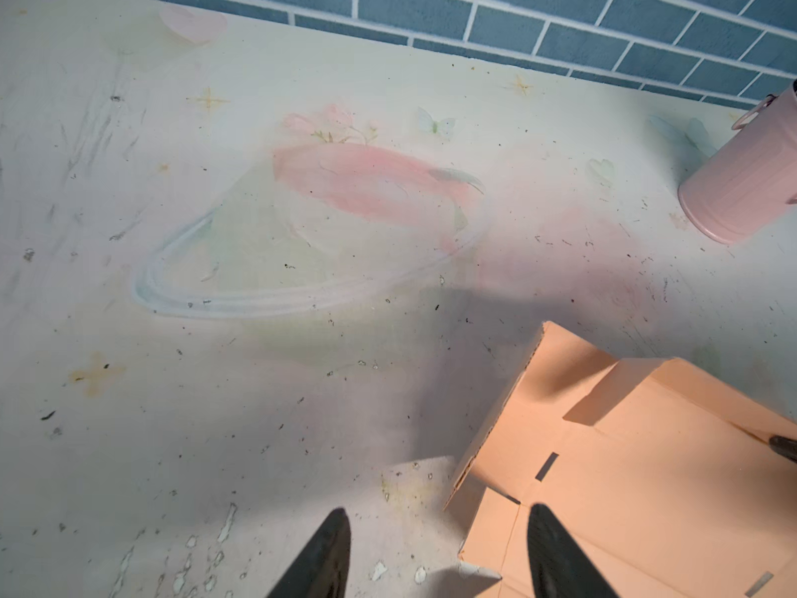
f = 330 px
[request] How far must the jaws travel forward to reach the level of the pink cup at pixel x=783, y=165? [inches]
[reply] 10.9 inches
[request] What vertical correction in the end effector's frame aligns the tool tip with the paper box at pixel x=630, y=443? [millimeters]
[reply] Down: 48 millimeters
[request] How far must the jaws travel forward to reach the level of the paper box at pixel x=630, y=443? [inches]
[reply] 2.9 inches
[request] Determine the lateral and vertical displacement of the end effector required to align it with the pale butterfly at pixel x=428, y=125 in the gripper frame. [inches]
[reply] Left: 0.2 inches, then up: 4.1 inches
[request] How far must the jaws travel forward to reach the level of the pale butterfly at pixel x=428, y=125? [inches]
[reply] 12.9 inches
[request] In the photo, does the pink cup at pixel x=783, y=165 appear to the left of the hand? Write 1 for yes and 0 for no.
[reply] 0
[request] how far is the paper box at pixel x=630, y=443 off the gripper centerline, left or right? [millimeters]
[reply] Right: 108 millimeters
